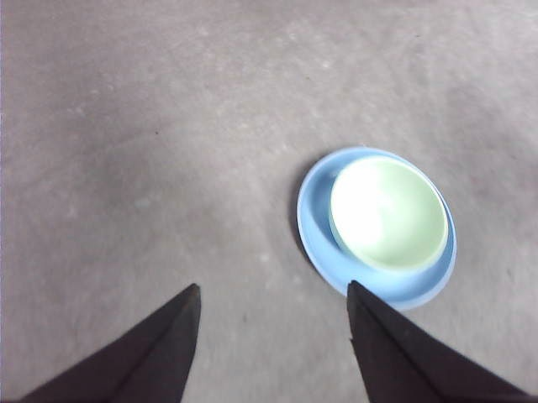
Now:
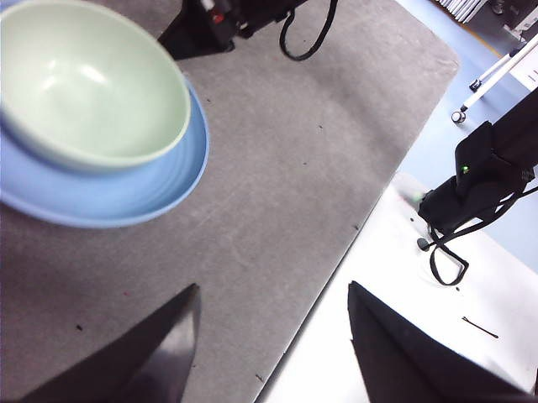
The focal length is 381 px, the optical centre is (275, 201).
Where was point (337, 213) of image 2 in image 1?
hidden
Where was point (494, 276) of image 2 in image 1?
out of view
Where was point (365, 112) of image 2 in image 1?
out of view
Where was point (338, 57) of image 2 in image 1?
out of view
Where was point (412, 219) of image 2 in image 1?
out of view
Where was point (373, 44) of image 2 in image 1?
out of view
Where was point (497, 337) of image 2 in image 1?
out of view
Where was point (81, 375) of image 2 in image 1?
on the gripper
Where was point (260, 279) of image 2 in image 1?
out of view
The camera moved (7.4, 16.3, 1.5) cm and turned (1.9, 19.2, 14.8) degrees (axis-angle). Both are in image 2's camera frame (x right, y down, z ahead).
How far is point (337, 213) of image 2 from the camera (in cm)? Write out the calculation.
Match in image 1: hidden, so can't triangulate
Depth ~ 48.2 cm
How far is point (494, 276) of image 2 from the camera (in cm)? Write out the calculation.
Match in image 1: out of view, so can't triangulate
Depth ~ 54.2 cm
